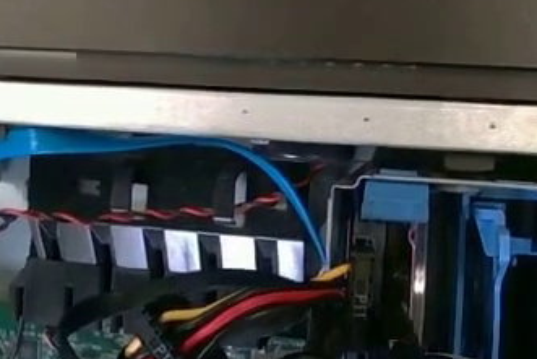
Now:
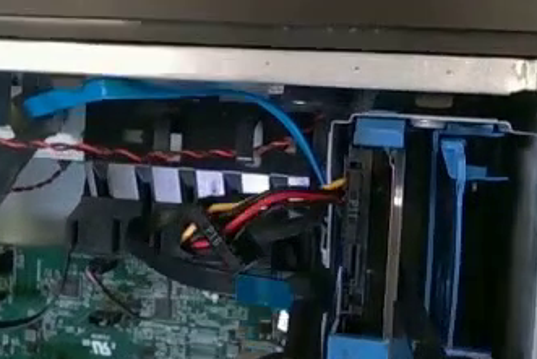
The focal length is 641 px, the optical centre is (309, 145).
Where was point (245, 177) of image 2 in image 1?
[225, 240]
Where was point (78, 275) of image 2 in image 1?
[36, 337]
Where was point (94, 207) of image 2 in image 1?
[42, 272]
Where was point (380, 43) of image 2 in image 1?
[399, 85]
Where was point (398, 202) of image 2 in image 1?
[419, 287]
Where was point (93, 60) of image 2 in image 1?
[15, 105]
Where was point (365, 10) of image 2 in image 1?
[379, 41]
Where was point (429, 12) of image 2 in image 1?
[466, 43]
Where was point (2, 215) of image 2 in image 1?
out of view
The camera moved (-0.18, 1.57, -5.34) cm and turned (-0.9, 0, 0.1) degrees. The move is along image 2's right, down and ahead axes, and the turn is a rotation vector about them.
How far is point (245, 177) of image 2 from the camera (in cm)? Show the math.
In image 1: (225, 240)
Lens distortion: small
Without the rotation = (225, 240) rotated by (0.9, 0, -0.1) degrees = (225, 230)
Disparity in y = 230 - 177 = 53 px
Pixels from centre = 230 - 145 = 85 px
Depth = (focal length × move down - pixels from centre × move ahead) / disparity = (641 × 1.57 - 85 × (-5.34)) / 53 = (1006.37 - (-453.9)) / 53 = 1460.27 / 53 = 27.6 cm
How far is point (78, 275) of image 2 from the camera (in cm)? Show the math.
In image 1: (36, 337)
Lens distortion: small
Without the rotation = (36, 337) rotated by (0.9, 0, -0.1) degrees = (38, 327)
Disparity in y = 327 - 275 = 52 px
Pixels from centre = 327 - 145 = 182 px
Depth = (focal length × move down - pixels from centre × move ahead) / disparity = (641 × 1.57 - 182 × (-5.34)) / 52 = (1006.37 - (-971.88)) / 52 = 1978.25 / 52 = 38.0 cm
